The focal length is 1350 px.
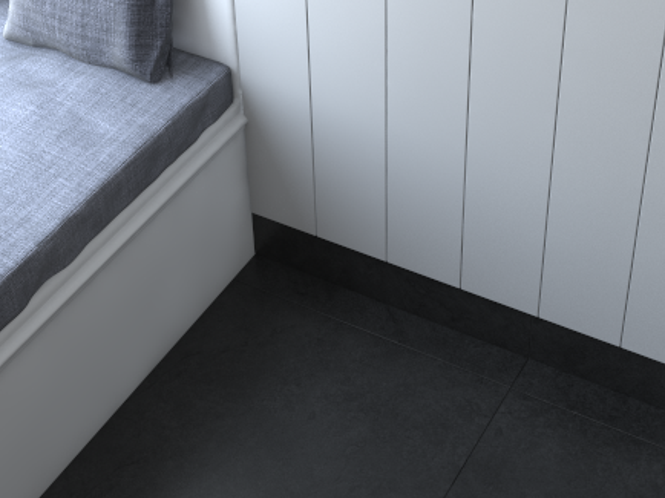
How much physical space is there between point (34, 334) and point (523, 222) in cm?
84

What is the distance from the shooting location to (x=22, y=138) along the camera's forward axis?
90.4 inches

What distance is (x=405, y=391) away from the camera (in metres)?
2.50

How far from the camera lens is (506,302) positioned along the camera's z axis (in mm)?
2478

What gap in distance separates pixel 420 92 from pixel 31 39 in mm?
754

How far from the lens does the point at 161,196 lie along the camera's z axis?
2.36 m

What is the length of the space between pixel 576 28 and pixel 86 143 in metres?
0.84

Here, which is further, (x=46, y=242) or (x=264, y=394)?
(x=264, y=394)

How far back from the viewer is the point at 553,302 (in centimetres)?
242

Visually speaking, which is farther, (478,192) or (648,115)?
(478,192)

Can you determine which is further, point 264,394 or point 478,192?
point 264,394

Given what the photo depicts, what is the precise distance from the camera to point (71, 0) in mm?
2396

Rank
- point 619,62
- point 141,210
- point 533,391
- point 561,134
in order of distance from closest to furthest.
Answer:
point 619,62, point 561,134, point 141,210, point 533,391

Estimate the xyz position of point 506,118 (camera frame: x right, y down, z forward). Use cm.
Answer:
(28, -21, 221)

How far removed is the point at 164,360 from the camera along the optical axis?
8.42 feet

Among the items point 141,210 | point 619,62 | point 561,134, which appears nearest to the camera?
point 619,62

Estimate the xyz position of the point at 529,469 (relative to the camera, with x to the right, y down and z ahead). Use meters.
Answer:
(0.34, 0.37, 2.36)

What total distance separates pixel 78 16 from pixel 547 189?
0.89m

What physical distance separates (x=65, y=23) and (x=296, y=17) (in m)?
0.44

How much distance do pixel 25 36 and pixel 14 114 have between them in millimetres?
217

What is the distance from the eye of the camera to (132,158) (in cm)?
227

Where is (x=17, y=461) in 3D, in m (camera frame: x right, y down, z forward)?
(-0.51, 0.34, 2.24)

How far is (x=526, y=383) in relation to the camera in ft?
8.21
